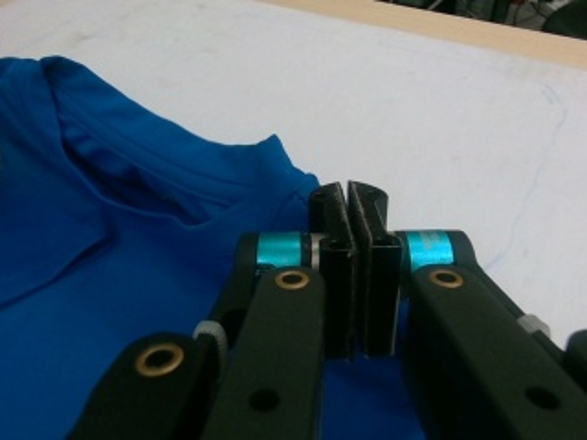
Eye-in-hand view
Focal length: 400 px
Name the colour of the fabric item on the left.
Bright blue
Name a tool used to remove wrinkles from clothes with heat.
An iron
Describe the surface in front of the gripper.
It is a flat, whitish tabletop with faint marks and a light wood-coloured edge.
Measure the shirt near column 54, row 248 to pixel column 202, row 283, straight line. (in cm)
9.1 cm
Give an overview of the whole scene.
A black two-fingered gripper with teal cylindrical parts reaches in from the bottom, its jaws close together. A blue garment with a visible collar lies to the left and beneath it on a pale surface. Some dark, cluttered items can be seen beyond the far edge at the top right.
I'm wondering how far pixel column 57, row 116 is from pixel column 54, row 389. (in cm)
12.3 cm
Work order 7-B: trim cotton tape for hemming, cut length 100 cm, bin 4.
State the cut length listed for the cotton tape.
100 cm
